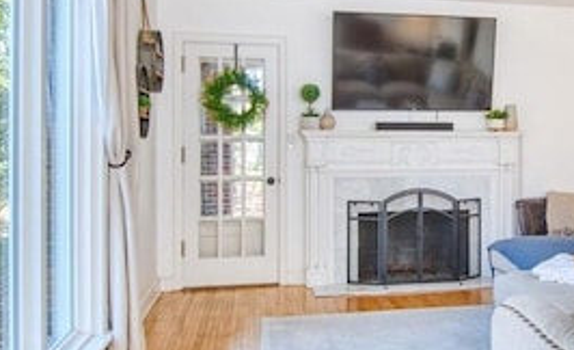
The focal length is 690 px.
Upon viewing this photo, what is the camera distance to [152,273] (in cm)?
557

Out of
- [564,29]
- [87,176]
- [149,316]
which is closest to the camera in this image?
[87,176]

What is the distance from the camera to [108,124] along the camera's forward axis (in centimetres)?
373

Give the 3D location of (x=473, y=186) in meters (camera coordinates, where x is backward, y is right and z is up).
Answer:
(-5.88, 1.64, -0.10)

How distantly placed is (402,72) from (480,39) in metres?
0.75

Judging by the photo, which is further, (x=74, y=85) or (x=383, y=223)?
(x=383, y=223)

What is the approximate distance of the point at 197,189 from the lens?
5995mm

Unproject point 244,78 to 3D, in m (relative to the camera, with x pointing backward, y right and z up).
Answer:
(-5.90, -0.30, 0.78)

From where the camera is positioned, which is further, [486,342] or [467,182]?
[467,182]

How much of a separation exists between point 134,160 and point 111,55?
0.78m

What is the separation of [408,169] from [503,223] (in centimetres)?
99

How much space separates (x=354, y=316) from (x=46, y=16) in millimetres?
2715

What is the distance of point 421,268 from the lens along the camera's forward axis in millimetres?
5803

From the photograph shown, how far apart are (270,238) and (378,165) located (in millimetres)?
1115

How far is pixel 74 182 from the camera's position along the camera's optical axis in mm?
3696

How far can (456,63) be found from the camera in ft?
19.2

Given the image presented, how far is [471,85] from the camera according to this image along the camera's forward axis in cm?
591

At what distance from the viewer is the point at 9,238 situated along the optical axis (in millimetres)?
2914

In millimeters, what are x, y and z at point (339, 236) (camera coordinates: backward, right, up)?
(-5886, 468, -525)

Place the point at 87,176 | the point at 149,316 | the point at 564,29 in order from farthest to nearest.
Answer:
the point at 564,29 → the point at 149,316 → the point at 87,176

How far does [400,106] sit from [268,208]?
1423 mm

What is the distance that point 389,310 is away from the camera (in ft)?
16.2
